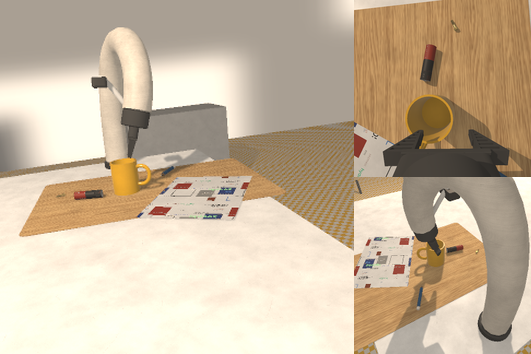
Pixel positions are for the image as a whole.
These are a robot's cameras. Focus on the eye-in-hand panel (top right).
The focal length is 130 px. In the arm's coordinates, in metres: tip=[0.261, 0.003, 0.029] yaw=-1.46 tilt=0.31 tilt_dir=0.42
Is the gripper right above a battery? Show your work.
Battery: pixel (428, 62)
Going straight down, the gripper lands at: (449, 121)
Error right in the picture: about -0.040 m
Error up in the picture: about 0.113 m
Picture right, in the arm's axes = (cos(yaw), sin(yaw)) = (cos(-1.46), sin(-1.46)) = (0.111, -0.994)
Picture up, in the arm's axes = (-sin(yaw), cos(yaw)) = (0.994, 0.111)
Move = error right * picture right + error up * picture up = -0.040 * (0.111, -0.994) + 0.113 * (0.994, 0.111) = (0.108, 0.052) m
New position = tip + move = (0.261, 0.003) + (0.108, 0.052) = (0.369, 0.055) m
Distance to move = sqrt(0.108^2 + 0.052^2) = 0.120 m
Lined up (within 0.02 m)? 0.120 >= 0.02, so no
